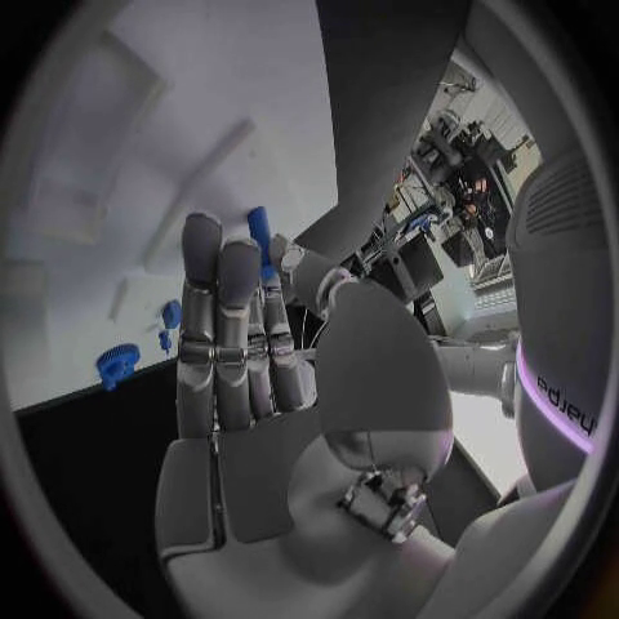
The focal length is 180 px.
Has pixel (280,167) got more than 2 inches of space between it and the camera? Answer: yes
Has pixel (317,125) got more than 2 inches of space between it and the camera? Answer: yes
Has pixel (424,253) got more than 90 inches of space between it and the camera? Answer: no
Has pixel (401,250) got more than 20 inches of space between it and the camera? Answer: yes
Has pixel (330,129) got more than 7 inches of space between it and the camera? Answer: no
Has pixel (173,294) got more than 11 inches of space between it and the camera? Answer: no
